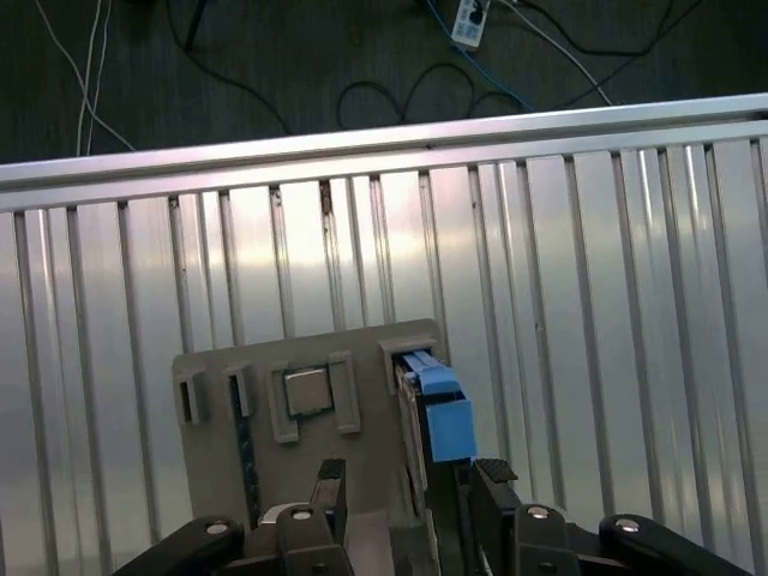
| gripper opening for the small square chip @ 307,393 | 31 millimeters |
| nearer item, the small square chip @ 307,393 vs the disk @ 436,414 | the disk |
